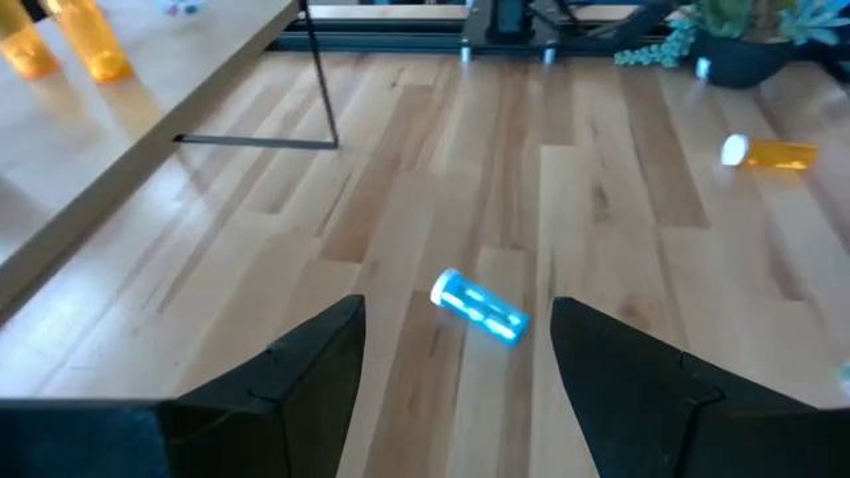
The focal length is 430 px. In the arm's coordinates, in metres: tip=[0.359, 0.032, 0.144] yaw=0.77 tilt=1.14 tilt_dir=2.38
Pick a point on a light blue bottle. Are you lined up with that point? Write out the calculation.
Light blue bottle: pixel (458, 294)
Where the gripper would land if lowered vertically: below the image
Error right in the image ≈ 0.000 m
Error up in the image ≈ 0.116 m
Image right, in the arm's axes = (cos(yaw), sin(yaw)) = (cos(0.77), sin(0.77)) = (0.718, 0.696)
Image up, in the arm's axes = (-sin(yaw), cos(yaw)) = (-0.696, 0.718)
Move = error right · image right + error up · image up = 0.000 · (0.718, 0.696) + 0.116 · (-0.696, 0.718) = (-0.081, 0.083) m
New position = tip + move = (0.359, 0.032) + (-0.081, 0.083) = (0.278, 0.115) m
Length of the move = √((-0.081)² + 0.083²) = 0.116 m
Lined up (within 0.02 m)? 0.116 ≥ 0.02, so no
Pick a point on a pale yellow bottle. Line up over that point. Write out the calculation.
Pale yellow bottle: pixel (108, 53)
Where the gripper would land if lowered vertically: below the image
Error right in the image ≈ -0.197 m
Error up in the image ≈ 0.189 m
Image right, in the arm's axes = (cos(yaw), sin(yaw)) = (cos(0.77), sin(0.77)) = (0.718, 0.696)
Image up, in the arm's axes = (-sin(yaw), cos(yaw)) = (-0.696, 0.718)
Move = error right · image right + error up · image up = -0.197 · (0.718, 0.696) + 0.189 · (-0.696, 0.718) = (-0.273, -0.001) m
New position = tip + move = (0.359, 0.032) + (-0.273, -0.001) = (0.086, 0.031) m
Length of the move = √((-0.273)² + (-0.001)²) = 0.273 m
Lined up already (within 0.02 m)? 0.273 ≥ 0.02, so no
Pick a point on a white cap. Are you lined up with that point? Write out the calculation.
White cap: pixel (733, 153)
Where the gripper would land if lowered vertically: below the image
Error right in the image ≈ 0.254 m
Error up in the image ≈ 0.265 m
Image right, in the arm's axes = (cos(yaw), sin(yaw)) = (cos(0.77), sin(0.77)) = (0.718, 0.696)
Image up, in the arm's axes = (-sin(yaw), cos(yaw)) = (-0.696, 0.718)
Move = error right · image right + error up · image up = 0.254 · (0.718, 0.696) + 0.265 · (-0.696, 0.718) = (-0.002, 0.367) m
New position = tip + move = (0.359, 0.032) + (-0.002, 0.367) = (0.357, 0.399) m
Length of the move = √((-0.002)² + 0.367²) = 0.367 m
Lined up (within 0.02 m)? 0.367 ≥ 0.02, so no
